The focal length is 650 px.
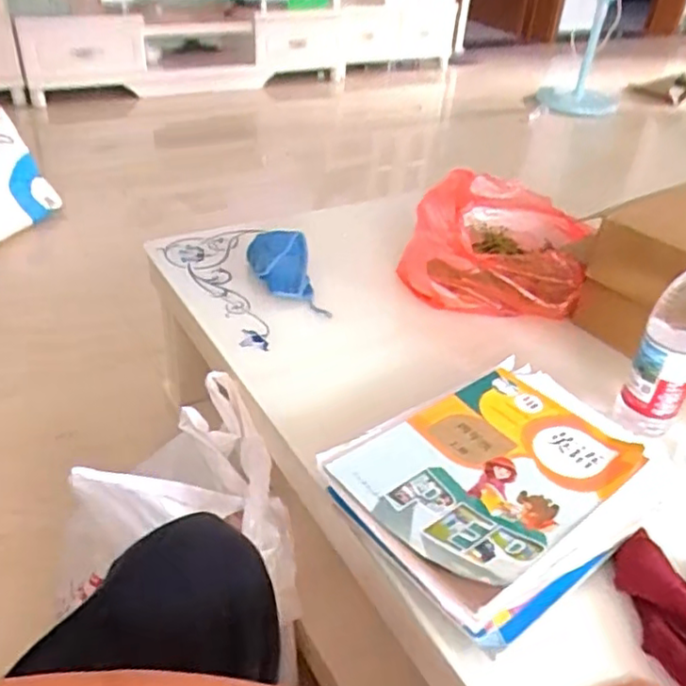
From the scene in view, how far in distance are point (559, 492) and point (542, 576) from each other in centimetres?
9.8

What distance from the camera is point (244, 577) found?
1.572ft

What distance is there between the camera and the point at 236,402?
2.634ft

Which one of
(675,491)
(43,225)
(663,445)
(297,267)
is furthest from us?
(43,225)

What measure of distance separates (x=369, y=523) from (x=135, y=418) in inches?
33.63

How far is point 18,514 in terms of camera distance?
1.289 m

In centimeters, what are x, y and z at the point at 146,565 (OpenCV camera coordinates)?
(-14.6, 16.5, 48.3)

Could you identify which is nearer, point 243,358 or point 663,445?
point 663,445

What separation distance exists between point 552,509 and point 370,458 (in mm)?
169

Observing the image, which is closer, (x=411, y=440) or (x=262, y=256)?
(x=411, y=440)

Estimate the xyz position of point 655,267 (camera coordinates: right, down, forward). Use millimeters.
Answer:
(360, -87, 750)

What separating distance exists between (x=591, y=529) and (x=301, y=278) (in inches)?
20.28

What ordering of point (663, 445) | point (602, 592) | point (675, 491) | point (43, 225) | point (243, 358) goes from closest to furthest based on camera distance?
point (602, 592) < point (675, 491) < point (663, 445) < point (243, 358) < point (43, 225)

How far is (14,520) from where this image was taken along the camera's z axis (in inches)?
50.60

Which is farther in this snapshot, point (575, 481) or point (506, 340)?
point (506, 340)

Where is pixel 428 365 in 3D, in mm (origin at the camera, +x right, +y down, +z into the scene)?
(119, 31, 908)

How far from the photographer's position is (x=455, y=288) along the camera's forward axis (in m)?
0.893

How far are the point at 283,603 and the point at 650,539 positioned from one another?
1.476 feet

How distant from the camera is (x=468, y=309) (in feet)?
2.947

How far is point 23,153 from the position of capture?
6.677 ft

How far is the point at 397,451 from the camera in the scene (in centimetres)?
62.3

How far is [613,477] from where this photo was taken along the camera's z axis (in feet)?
1.988

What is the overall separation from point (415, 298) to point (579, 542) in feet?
1.436
